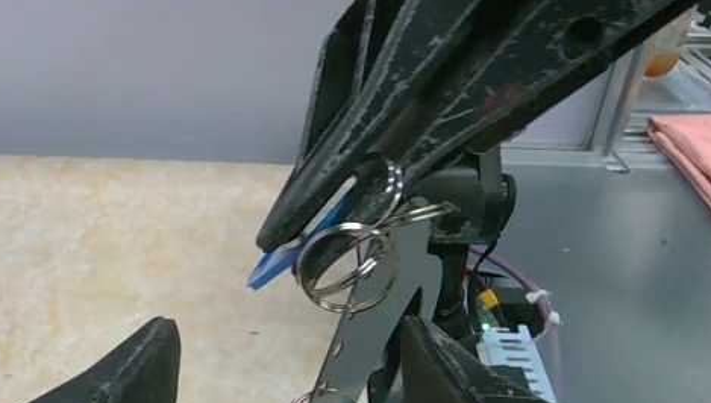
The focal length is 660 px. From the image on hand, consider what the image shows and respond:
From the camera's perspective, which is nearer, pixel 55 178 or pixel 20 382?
pixel 20 382

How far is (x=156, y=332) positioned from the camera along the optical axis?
13.0cm

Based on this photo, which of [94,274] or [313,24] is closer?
[94,274]

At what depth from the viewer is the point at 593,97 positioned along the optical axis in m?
0.792

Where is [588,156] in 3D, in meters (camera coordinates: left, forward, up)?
(-0.272, 0.808, 0.051)

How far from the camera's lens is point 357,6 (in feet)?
0.621

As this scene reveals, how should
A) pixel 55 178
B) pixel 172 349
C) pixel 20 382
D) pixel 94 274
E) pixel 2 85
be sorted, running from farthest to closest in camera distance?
pixel 2 85 > pixel 55 178 > pixel 94 274 > pixel 20 382 > pixel 172 349

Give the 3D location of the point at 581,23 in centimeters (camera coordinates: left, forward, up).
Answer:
(-4.7, 14.8, 3.8)

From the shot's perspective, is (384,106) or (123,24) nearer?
(384,106)

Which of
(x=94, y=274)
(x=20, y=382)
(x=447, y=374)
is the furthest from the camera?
(x=94, y=274)

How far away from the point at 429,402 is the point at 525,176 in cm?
66.2

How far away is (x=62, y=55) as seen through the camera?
72.1 cm

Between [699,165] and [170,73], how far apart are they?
1.944 ft

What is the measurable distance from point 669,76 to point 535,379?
74.8cm

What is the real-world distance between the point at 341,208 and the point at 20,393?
1.265 ft

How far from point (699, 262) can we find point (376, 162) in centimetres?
57.6

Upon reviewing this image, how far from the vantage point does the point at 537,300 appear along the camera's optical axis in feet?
1.812

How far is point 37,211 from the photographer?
0.625 m

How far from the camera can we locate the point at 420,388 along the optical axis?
128 mm

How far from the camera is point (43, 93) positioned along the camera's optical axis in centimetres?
74.1

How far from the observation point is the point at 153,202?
2.157 feet

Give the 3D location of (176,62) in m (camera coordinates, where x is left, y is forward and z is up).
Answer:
(0.203, 0.735, 0.156)
